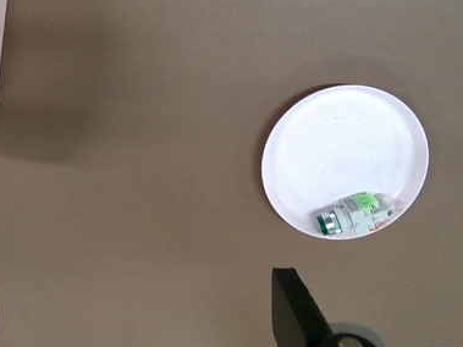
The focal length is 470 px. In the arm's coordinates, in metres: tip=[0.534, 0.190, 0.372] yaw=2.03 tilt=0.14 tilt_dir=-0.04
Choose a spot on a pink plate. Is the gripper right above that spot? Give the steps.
Pink plate: at (345, 143)
Where the gripper would land: (174, 79)
Offset right in the picture ~ 0.195 m
Offset up in the picture ~ -0.073 m
Picture right, in the arm's axes = (cos(yaw), sin(yaw)) = (cos(2.03), sin(2.03)) = (-0.443, 0.896)
Picture up, in the arm's axes = (-sin(yaw), cos(yaw)) = (-0.896, -0.443)
Move = offset right * picture right + offset up * picture up = 0.195 * (-0.443, 0.896) + (-0.073) * (-0.896, -0.443) = (-0.021, 0.207) m
Goal = tip + move = (0.534, 0.190) + (-0.021, 0.207) = (0.513, 0.397) m
Length of the move = sqrt((-0.021)**2 + 0.207**2) = 0.208 m
Lined up (within 0.02 m)? 0.208 >= 0.02, so no
